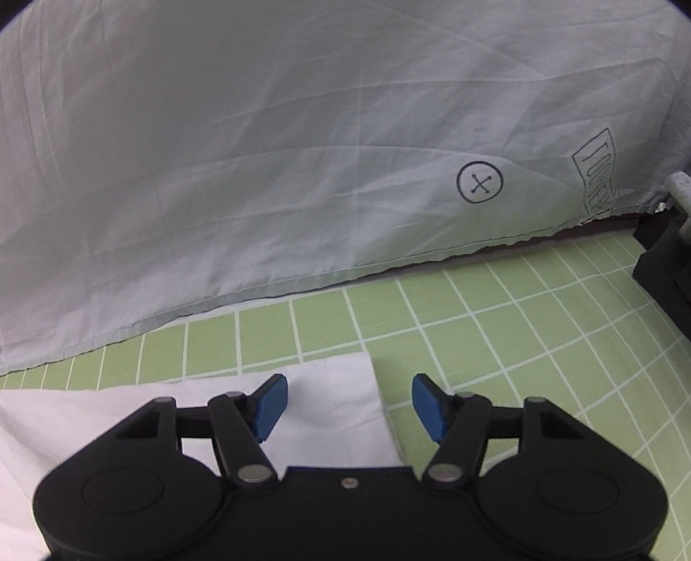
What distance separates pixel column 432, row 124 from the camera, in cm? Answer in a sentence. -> Pixel column 432, row 124 has a depth from the camera of 16.3 cm.
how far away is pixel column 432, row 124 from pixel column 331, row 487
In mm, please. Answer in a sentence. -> The distance separating pixel column 331, row 487 and pixel column 432, row 124 is roughly 176 mm.
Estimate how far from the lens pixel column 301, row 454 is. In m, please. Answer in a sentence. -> The distance from the camera to pixel column 301, row 454 is 0.146 m.
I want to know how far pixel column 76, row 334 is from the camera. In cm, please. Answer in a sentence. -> Measured from the camera, pixel column 76, row 334 is 19.5 cm away.
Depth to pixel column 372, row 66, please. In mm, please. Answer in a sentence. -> The distance between the lens and pixel column 372, row 66 is 142 mm.
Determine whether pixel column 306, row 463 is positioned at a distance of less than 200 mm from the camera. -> Yes.
